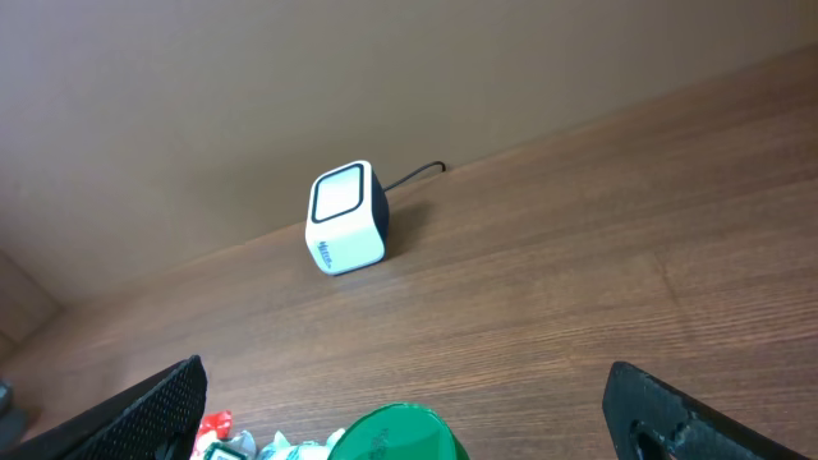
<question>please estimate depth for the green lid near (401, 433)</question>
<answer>18.8 centimeters</answer>
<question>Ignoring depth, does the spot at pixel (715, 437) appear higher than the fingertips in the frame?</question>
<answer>no</answer>
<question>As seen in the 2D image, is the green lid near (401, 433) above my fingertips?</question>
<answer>no</answer>
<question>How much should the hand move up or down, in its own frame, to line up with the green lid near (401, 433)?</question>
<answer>9.2 centimeters down</answer>
